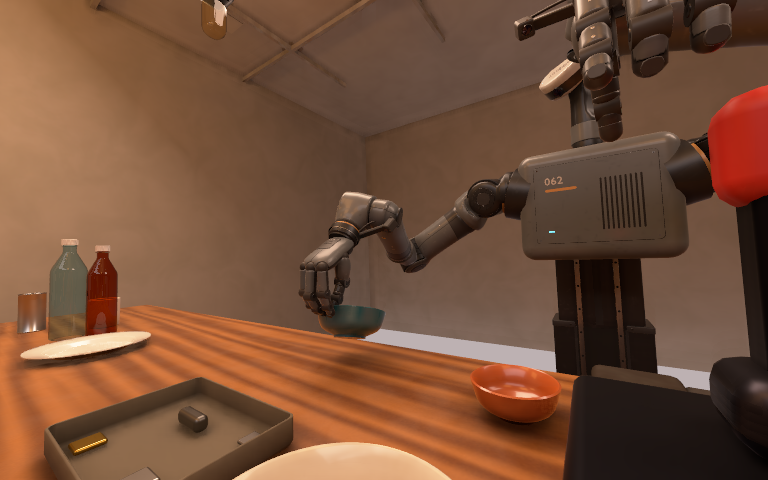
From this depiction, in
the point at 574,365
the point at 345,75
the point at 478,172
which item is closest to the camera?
the point at 574,365

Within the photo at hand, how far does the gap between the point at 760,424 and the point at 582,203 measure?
0.577 metres

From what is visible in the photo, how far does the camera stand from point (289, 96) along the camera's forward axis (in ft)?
12.098

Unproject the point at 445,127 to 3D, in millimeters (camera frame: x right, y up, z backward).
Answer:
(866, 1585, -4222)

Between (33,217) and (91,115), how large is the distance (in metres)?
0.829

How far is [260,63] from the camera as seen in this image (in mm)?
3051

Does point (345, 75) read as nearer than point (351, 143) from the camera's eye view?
Yes

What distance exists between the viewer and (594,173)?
0.620 metres

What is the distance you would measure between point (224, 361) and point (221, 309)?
2.672m

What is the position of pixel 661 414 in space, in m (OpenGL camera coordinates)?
(0.169, -0.106, -0.182)

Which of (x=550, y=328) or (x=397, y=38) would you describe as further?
(x=550, y=328)

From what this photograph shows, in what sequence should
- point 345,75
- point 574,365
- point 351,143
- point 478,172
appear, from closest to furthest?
point 574,365
point 345,75
point 478,172
point 351,143

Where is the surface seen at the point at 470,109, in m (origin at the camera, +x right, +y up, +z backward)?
(1.162, 1.753, -4.026)

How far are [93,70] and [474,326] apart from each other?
4.460m

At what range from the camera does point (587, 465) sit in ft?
0.464

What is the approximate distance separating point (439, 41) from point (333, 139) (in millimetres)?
2048

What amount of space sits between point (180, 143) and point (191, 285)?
1.287m

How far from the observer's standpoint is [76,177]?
7.019 feet

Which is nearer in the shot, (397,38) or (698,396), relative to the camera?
(698,396)

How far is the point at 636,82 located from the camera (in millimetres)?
3057

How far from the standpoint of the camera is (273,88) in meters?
3.504

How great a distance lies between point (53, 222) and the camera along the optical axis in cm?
203.4

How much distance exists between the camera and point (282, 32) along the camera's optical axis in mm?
2644
